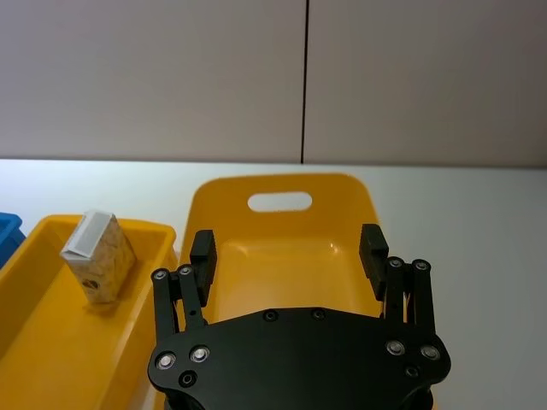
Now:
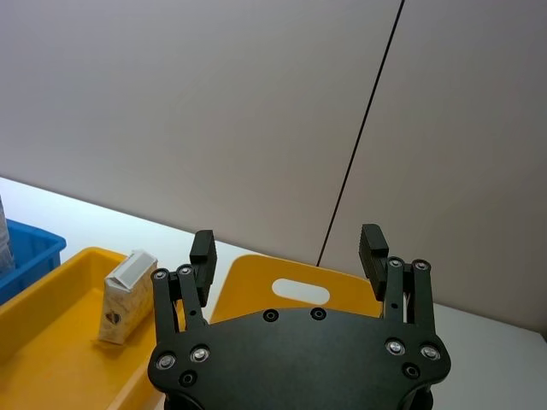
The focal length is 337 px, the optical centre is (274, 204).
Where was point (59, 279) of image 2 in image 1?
[26, 256]
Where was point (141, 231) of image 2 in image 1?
[105, 175]
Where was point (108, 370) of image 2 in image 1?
[108, 328]
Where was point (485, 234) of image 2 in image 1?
[477, 80]
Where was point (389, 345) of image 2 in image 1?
on the gripper
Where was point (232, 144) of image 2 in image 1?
[160, 51]
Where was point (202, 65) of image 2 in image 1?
out of view
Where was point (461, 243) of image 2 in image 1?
[449, 97]
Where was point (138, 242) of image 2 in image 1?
[106, 188]
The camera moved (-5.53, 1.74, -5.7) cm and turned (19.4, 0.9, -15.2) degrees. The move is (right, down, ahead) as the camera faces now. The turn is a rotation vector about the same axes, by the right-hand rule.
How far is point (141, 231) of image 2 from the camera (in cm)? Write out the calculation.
Match in image 1: (105, 175)
Lens distortion: small
Without the rotation = (105, 175) rotated by (-19.4, -0.9, 15.2) degrees = (96, 244)
Shift in x = 96 - 141 = -45 px
Pixels from centre = 96 - 274 = -178 px
Depth = (focal length * move right - pixels from centre * move ahead) / shift = (337 * (-5.53) - (-178) * (-5.7)) / (-45) = (-1863.61 - 1014.6) / (-45) = -2878.21 / (-45) = 64.0 cm
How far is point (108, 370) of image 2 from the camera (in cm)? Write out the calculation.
Match in image 1: (108, 328)
Lens distortion: small
Without the rotation = (108, 328) rotated by (-19.4, -0.9, 15.2) degrees = (21, 419)
Shift in x = 21 - 108 = -87 px
Pixels from centre = 21 - 274 = -253 px
Depth = (focal length * move right - pixels from centre * move ahead) / shift = (337 * (-5.53) - (-253) * (-5.7)) / (-87) = (-1863.61 - 1442.1) / (-87) = -3305.71 / (-87) = 38.0 cm
